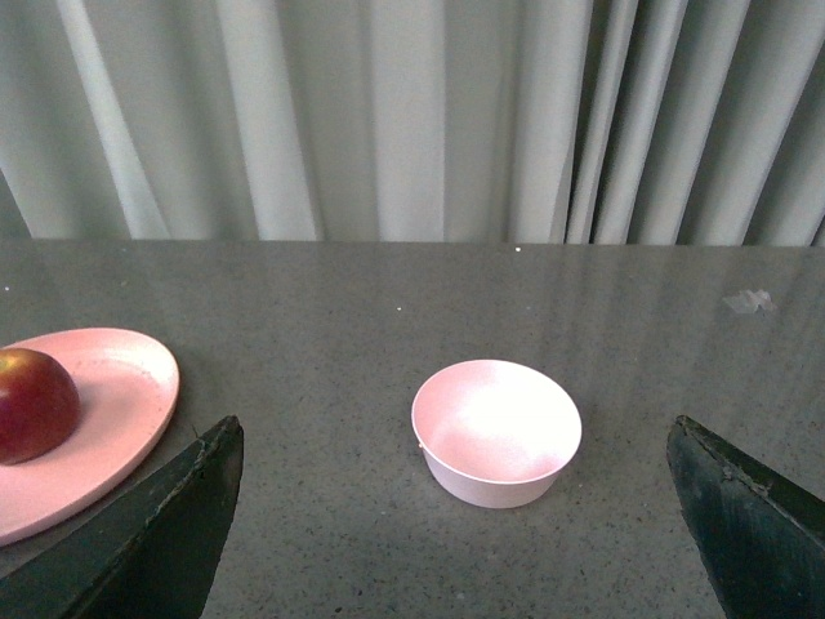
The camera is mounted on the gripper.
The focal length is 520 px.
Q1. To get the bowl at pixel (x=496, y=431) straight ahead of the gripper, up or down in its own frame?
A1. Down

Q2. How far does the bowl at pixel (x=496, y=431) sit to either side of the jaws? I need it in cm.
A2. Right by 6.1 cm

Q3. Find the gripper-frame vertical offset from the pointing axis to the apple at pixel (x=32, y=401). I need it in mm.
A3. Down by 172 mm

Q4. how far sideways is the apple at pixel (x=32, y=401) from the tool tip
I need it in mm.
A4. Left by 288 mm

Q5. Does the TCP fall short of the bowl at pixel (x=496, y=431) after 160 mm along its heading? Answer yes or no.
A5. Yes

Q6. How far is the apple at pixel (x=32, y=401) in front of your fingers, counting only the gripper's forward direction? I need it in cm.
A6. Approximately 21.4 cm

